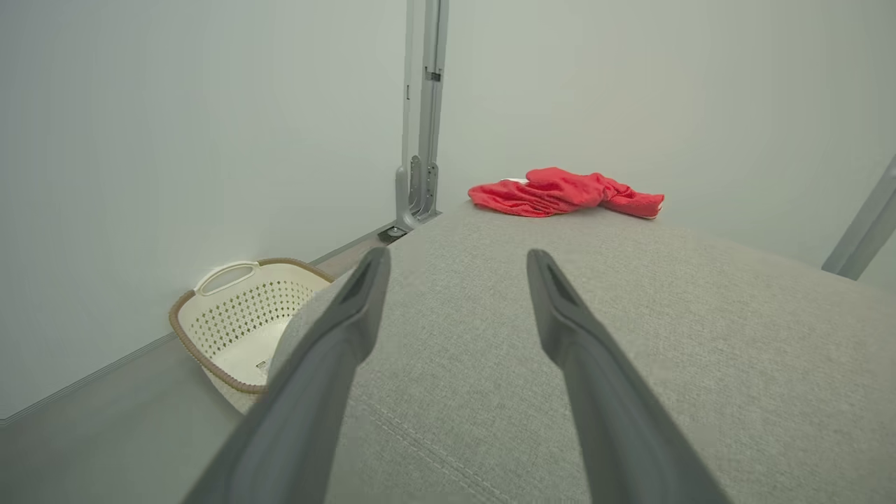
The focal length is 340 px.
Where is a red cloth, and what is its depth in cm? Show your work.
Pixel: (558, 191)
Opposite edges: (566, 171), (566, 212)
Apparent size = 212 - 171 = 41 px
True size ~ 5.9 cm
Distance from the camera = focal length * true size / apparent size = 340 * 5.9 / 41 = 48.9 cm
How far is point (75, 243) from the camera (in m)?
0.444
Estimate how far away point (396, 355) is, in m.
0.269
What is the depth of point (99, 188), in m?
0.446
